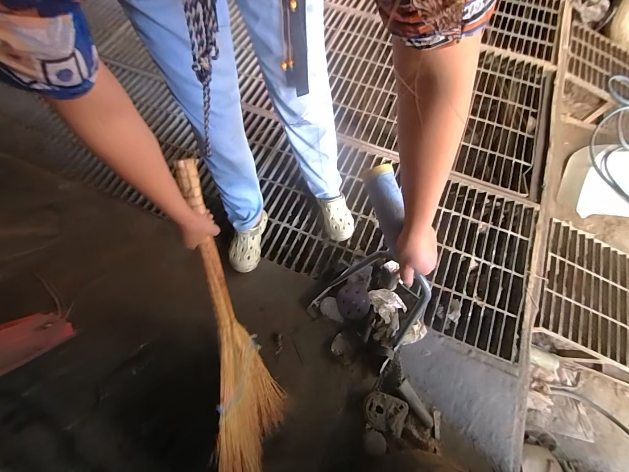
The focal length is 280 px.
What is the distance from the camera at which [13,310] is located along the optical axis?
34.67 inches

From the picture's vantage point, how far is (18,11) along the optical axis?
203mm

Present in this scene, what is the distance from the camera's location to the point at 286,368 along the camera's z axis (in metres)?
0.927

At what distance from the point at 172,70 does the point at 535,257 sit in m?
1.323

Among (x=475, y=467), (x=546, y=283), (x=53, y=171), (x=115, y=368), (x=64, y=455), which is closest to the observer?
(x=64, y=455)

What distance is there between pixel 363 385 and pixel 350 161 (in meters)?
0.888

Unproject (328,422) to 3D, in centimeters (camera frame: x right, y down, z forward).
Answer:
(4.3, 56.0, 82.7)

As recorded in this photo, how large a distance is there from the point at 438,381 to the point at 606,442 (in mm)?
806

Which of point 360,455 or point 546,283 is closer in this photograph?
point 360,455

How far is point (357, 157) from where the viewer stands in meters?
1.257

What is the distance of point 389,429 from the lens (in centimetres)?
77.8

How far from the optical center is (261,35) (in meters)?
0.558

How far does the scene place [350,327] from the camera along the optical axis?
905 mm

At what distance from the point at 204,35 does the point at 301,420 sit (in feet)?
3.088

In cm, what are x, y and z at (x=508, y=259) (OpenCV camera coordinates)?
(75.0, 9.1, 106.7)

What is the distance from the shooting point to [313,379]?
34.79 inches

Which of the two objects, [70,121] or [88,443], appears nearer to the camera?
[70,121]

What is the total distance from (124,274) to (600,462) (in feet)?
6.267

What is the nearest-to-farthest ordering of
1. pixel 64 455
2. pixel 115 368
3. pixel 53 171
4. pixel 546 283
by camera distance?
pixel 64 455 < pixel 115 368 < pixel 546 283 < pixel 53 171

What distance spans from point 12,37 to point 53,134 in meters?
1.434

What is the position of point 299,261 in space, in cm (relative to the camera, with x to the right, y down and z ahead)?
(-5.8, 9.6, 104.7)

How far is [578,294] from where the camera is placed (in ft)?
3.498

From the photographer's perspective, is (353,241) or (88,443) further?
(353,241)
